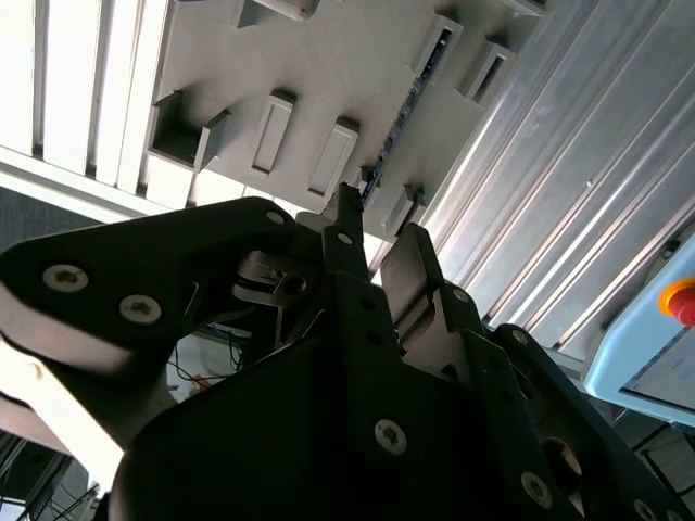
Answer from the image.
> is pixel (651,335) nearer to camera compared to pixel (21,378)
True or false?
false
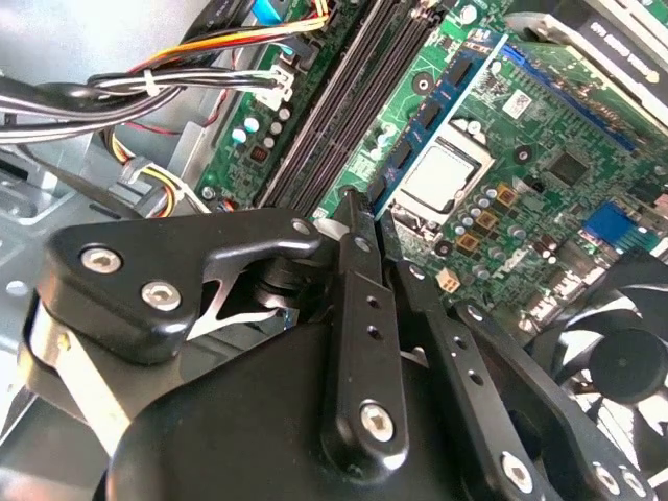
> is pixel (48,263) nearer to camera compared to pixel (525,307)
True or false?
true
